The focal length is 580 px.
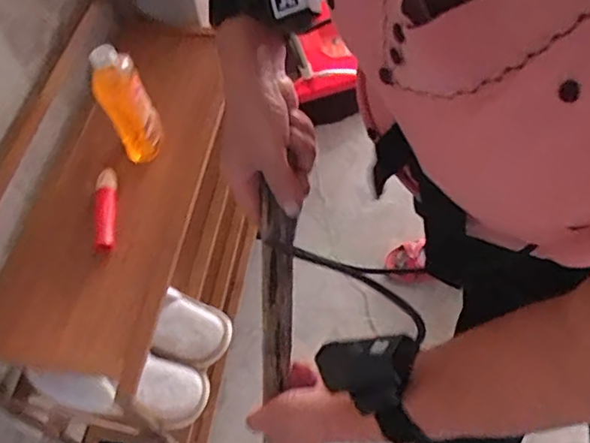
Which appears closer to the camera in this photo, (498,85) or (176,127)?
(498,85)

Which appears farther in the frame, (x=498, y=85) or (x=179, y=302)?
(x=179, y=302)

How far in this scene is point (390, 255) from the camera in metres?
1.253

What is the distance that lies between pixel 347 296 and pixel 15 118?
0.710 m

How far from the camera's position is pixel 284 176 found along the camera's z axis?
426 mm

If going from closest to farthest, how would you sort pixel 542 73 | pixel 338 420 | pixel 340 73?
pixel 542 73
pixel 338 420
pixel 340 73

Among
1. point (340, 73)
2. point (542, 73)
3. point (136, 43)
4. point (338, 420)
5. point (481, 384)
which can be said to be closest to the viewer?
point (542, 73)

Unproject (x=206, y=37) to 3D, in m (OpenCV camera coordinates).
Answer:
(-0.165, -0.346, 1.082)

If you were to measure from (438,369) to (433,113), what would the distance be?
0.559 feet

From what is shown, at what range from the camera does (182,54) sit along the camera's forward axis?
3.410 feet

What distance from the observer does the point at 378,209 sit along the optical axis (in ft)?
4.299

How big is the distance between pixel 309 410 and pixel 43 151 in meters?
0.596

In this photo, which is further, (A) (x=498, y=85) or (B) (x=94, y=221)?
(B) (x=94, y=221)

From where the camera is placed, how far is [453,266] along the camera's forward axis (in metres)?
0.588

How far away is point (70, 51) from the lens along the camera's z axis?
34.83 inches

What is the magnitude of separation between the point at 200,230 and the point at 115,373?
28.6 cm

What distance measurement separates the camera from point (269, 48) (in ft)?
1.357

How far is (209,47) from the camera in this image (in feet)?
3.493

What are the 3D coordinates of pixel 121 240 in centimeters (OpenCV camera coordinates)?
(-23.3, 2.6, 77.8)

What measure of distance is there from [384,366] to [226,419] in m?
0.821

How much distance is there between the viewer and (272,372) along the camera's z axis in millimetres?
480

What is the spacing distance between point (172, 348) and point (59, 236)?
0.221 meters

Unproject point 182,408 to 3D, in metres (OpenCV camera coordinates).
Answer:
(-0.148, 0.246, 0.758)
